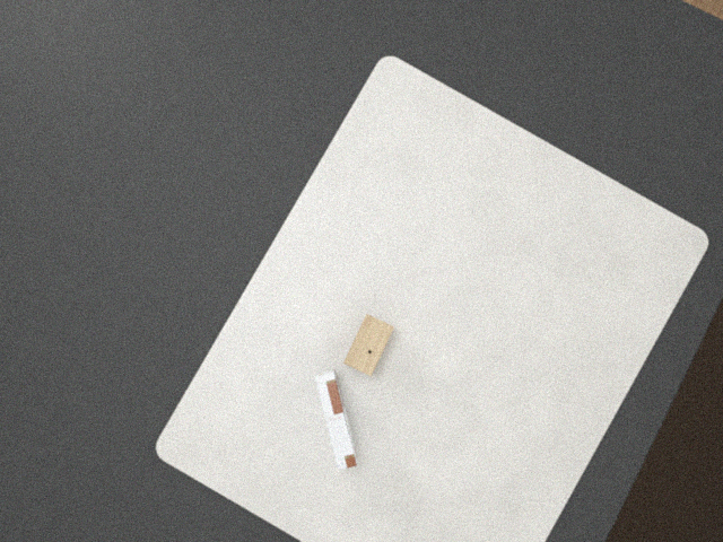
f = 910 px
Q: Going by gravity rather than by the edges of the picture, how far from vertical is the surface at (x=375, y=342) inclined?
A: 90°
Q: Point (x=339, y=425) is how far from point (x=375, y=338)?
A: 10 centimeters
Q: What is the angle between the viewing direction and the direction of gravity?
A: 3°
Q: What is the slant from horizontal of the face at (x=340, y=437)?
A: 0°
